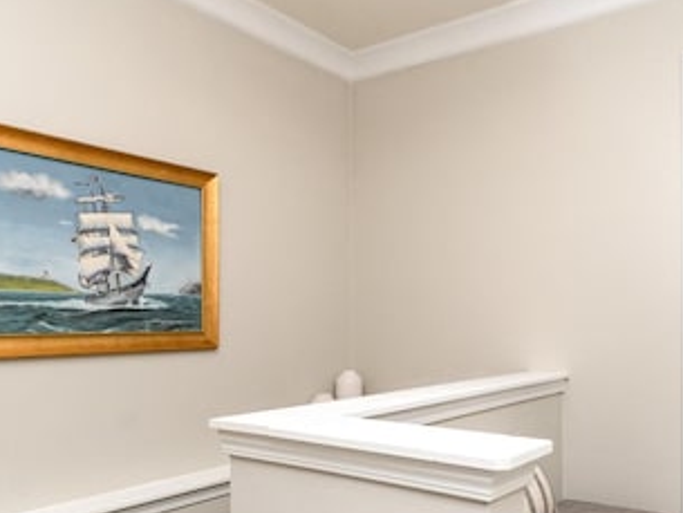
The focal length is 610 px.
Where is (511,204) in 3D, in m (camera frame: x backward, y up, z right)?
(-2.74, 0.24, 0.79)

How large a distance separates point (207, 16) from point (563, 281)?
1852 mm

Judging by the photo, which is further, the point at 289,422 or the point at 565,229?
the point at 565,229

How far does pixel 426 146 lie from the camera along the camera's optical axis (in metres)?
3.11

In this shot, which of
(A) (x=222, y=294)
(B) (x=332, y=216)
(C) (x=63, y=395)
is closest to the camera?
(C) (x=63, y=395)

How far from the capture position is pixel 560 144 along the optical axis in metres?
2.59

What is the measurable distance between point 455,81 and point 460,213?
2.11 feet

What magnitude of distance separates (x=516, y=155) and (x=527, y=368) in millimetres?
973

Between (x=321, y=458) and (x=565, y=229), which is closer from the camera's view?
(x=321, y=458)

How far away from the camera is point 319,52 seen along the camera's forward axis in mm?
3267

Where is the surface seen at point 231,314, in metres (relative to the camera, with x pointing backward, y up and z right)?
(-2.83, -0.26, -0.44)

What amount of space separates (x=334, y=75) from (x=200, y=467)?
202cm

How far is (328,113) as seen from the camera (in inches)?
131

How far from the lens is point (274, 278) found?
9.87 ft

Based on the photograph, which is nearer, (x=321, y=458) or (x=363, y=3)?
(x=321, y=458)

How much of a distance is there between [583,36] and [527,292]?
113 cm

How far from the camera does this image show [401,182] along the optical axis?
10.5 ft

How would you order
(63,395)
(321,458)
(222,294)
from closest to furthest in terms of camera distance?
(321,458) → (63,395) → (222,294)

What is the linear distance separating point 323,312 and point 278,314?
0.94 feet

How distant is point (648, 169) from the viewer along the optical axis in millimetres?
2298

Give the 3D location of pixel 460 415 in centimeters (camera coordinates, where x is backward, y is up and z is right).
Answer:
(-196, -53, 39)

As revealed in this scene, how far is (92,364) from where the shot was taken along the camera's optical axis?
2387mm

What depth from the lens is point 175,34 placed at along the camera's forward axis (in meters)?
2.72
